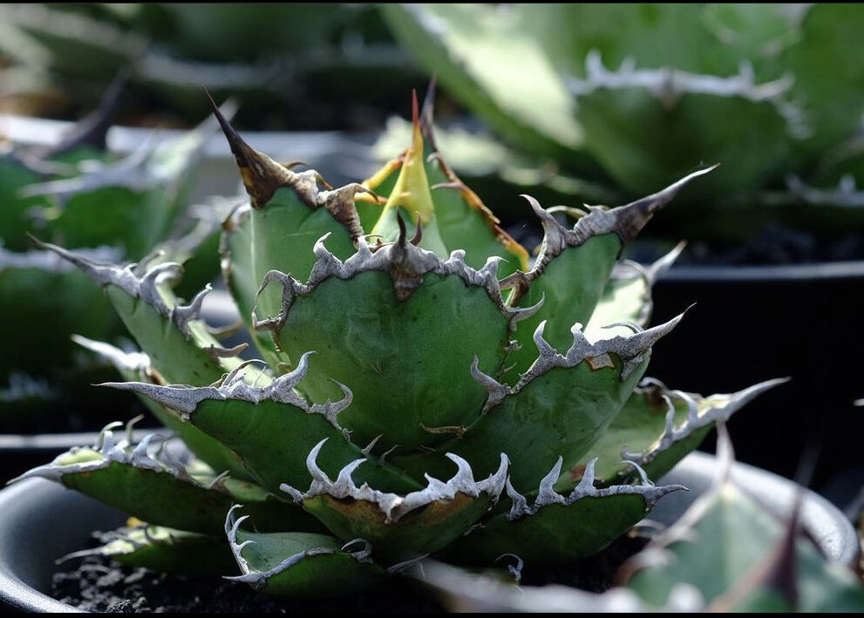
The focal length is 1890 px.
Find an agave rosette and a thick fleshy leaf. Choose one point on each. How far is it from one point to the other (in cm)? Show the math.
Agave rosette: at (396, 383), depth: about 40.3 cm
Thick fleshy leaf: at (270, 425), depth: about 39.6 cm
Gap across the image: about 2.8 cm
Depth gap = 40.3 - 39.6 = 0.7 cm
Distance = sqrt(gap across the image^2 + depth gap^2) = sqrt(2.8^2 + 0.7^2) = 2.9 cm
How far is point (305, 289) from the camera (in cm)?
39.2
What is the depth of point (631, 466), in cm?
43.0
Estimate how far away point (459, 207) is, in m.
0.439
